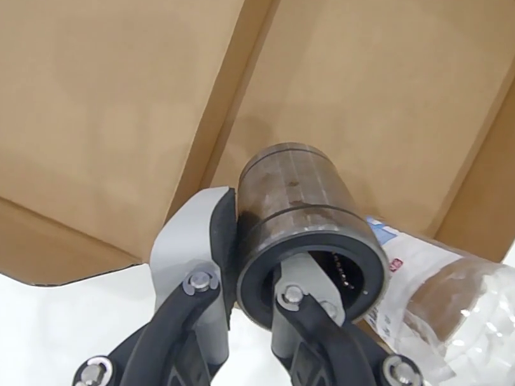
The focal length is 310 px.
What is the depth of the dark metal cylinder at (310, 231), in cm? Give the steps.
Real size: about 5.0 cm
Edge pixels: (236, 238), (370, 227)
Size in pixels = sqrt((370 - 236)^2 + (238 - 227)^2) = 134 px
Depth = focal length * real size / size in pixels = 310 * 5.0 / 134 = 11.6 cm
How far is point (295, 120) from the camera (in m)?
0.224
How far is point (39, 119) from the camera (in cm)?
15.9
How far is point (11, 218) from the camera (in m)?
0.158
